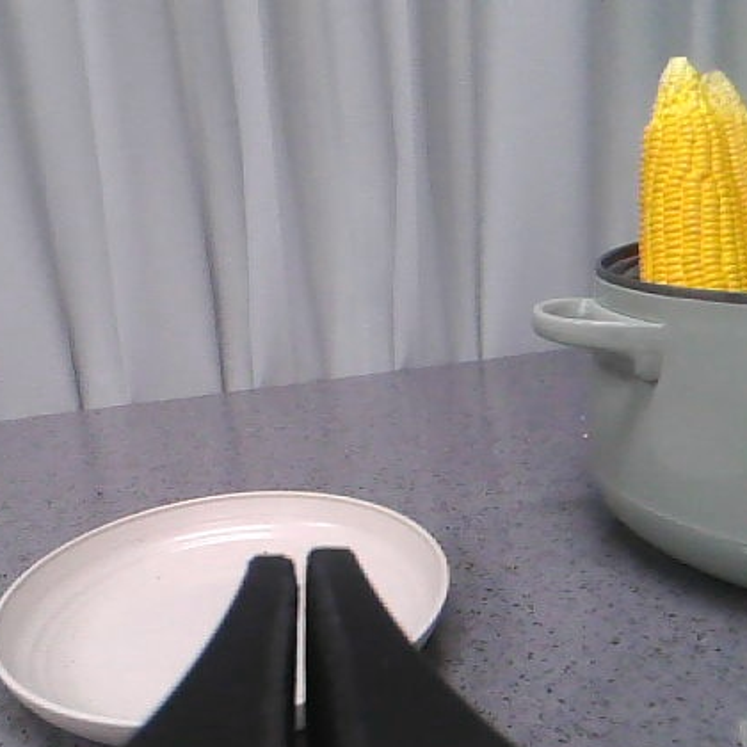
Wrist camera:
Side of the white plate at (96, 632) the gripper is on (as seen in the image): right
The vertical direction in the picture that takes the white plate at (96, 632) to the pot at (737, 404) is up.
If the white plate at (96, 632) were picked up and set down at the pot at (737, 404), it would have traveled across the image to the right.
